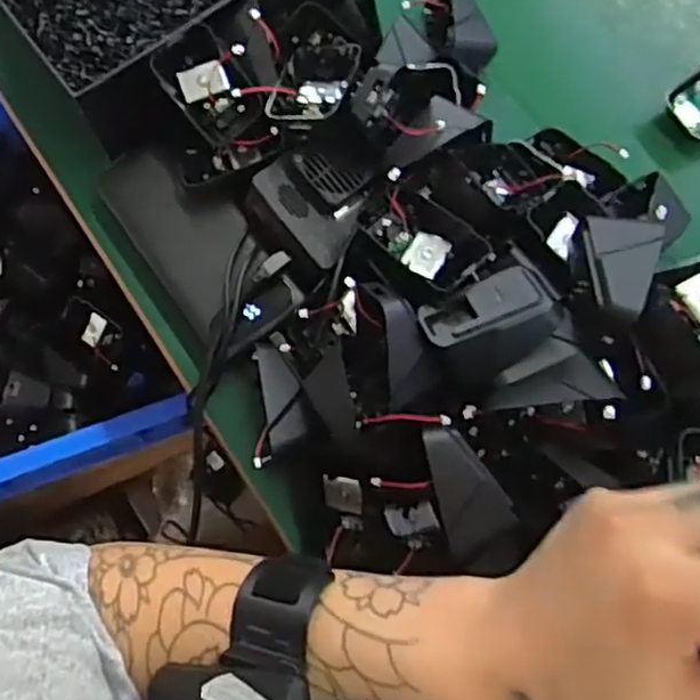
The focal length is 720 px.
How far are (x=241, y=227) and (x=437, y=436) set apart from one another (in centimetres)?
18.0

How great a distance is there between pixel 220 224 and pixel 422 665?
28.0cm

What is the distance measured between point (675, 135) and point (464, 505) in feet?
1.042

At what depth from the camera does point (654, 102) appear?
526mm

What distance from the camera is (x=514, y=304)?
1.224 feet

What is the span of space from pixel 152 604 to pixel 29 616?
0.171 feet

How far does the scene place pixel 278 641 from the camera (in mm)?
309

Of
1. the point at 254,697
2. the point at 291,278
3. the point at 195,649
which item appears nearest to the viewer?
the point at 254,697

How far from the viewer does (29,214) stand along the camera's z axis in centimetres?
72.4

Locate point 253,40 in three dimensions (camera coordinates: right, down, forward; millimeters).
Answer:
(-59, -191, 426)

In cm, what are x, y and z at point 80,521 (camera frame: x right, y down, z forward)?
(-39.1, 24.6, 104.9)

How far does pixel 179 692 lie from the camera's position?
0.955 ft

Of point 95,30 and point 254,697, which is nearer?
point 254,697

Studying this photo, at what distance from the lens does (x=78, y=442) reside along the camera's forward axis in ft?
2.057

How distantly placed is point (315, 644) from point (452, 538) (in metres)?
0.107

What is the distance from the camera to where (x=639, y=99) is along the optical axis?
53.9 cm

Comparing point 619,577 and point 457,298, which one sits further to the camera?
point 457,298

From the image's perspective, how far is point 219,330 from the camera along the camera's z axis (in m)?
0.438

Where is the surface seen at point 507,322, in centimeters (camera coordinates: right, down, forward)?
(7.7, -1.5, 36.8)

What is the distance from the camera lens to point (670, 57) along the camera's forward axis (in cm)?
51.8

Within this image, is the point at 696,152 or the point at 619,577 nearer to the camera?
the point at 619,577

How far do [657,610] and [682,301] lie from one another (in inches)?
10.84

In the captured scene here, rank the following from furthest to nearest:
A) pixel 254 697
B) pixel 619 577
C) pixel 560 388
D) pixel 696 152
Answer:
pixel 696 152, pixel 560 388, pixel 254 697, pixel 619 577
